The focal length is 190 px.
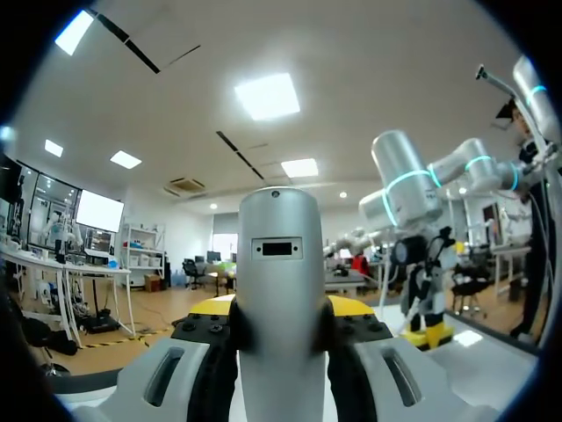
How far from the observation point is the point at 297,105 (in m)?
1.84

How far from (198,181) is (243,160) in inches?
56.17

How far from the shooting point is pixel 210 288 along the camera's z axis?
15.065ft

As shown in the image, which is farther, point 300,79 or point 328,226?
point 328,226

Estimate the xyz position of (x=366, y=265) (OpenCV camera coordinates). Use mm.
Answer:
(1800, 1072, 3767)

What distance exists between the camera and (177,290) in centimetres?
385.6

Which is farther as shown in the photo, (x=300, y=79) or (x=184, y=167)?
(x=184, y=167)

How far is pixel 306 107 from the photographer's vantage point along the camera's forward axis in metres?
1.99

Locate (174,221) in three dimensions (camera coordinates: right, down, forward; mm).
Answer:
(-3252, 101, 4764)

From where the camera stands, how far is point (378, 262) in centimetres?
401.7

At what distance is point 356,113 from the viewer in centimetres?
201.3

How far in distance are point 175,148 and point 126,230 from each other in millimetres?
2551

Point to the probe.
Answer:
(281,291)

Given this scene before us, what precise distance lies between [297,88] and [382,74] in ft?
3.18

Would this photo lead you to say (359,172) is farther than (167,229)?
No

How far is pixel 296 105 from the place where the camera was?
6.015ft

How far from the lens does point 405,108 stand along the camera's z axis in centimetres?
173.0

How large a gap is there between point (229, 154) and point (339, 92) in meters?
2.00
